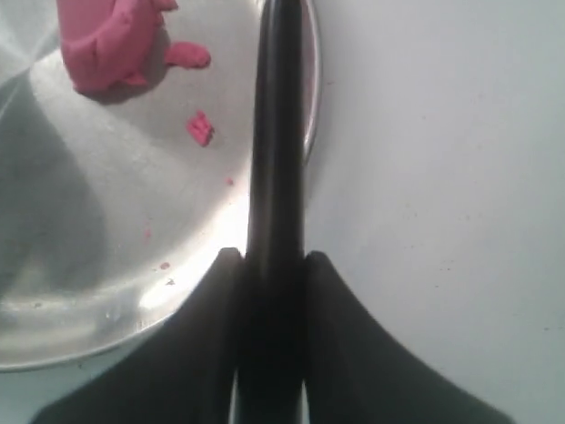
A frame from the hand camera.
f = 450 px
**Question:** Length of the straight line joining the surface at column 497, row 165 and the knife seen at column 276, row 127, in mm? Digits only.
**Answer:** 142

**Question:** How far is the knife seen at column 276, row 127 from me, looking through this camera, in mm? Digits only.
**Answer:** 115

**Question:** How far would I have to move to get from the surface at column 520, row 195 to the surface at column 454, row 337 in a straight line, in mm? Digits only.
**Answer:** 73

